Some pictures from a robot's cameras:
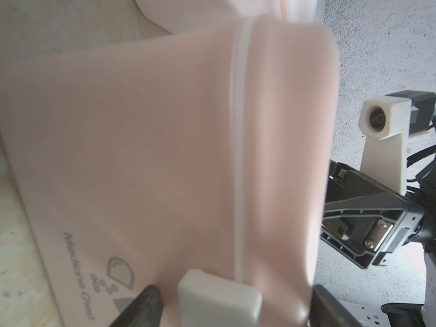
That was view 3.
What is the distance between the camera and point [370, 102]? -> In camera coordinates, point [370, 102] has a depth of 7.0 inches.
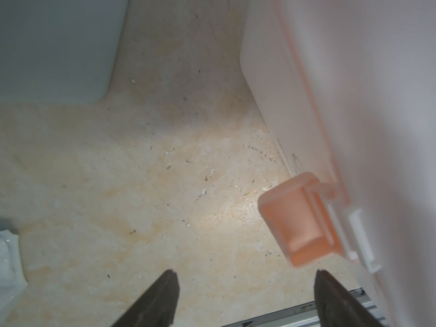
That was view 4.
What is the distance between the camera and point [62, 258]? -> Looking through the camera, point [62, 258] is about 8.8 inches away.
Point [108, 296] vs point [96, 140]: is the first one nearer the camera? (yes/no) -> No.
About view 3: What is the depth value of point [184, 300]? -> The picture puts point [184, 300] at a depth of 2.9 inches.
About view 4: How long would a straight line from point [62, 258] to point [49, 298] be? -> Measured point to point, point [62, 258] and point [49, 298] are 2.3 inches apart.
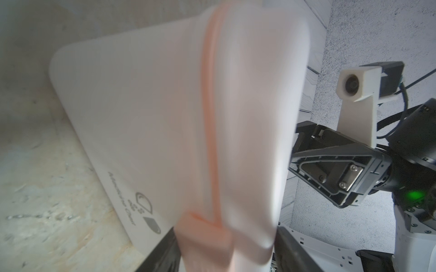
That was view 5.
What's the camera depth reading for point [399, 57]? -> Point [399, 57] sits 17.1 inches from the camera.
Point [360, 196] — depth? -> Looking through the camera, point [360, 196] is about 6.3 inches away.
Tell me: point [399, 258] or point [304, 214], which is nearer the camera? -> Out of point [399, 258] and point [304, 214], closest to the camera is point [399, 258].
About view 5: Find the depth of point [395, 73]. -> Relative to the camera, point [395, 73] sits at a depth of 5.6 inches.
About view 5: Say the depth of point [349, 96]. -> Seen from the camera, point [349, 96] lies at a depth of 6.3 inches.
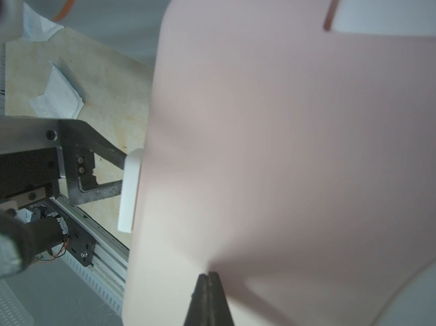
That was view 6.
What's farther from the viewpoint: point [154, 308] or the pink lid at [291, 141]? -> For point [154, 308] versus the pink lid at [291, 141], the deeper object is point [154, 308].
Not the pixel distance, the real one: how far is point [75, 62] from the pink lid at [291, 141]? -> Taking depth into account, point [75, 62] and the pink lid at [291, 141] are 16.1 inches apart.
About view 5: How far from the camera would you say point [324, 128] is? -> Relative to the camera, point [324, 128] sits at a depth of 8.3 inches.
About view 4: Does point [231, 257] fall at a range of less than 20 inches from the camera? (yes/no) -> Yes.
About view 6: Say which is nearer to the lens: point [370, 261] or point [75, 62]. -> Checking point [370, 261] against point [75, 62], the one with less depth is point [370, 261].
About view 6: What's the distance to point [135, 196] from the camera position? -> Point [135, 196] appears at a camera distance of 4.2 inches.
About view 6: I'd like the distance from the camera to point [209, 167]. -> The camera is separated from point [209, 167] by 3.3 inches.
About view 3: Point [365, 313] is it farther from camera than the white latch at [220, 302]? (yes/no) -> Yes.
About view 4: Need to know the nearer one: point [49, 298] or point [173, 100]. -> Between point [49, 298] and point [173, 100], the one closer to the camera is point [173, 100].
